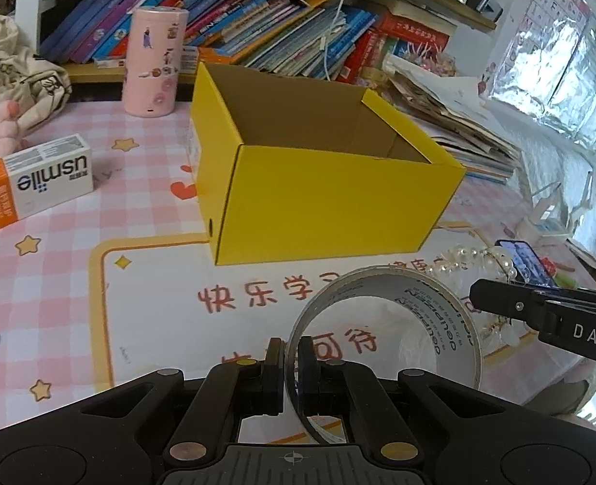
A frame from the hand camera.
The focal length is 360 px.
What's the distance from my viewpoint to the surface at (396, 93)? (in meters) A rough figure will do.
about 0.68 m

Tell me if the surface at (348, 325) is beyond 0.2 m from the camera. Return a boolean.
true

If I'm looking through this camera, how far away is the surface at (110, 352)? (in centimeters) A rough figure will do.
about 22 cm

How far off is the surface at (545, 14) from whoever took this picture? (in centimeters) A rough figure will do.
about 96 cm

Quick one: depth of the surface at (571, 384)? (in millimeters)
about 586 mm

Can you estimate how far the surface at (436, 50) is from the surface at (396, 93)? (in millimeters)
about 219 mm

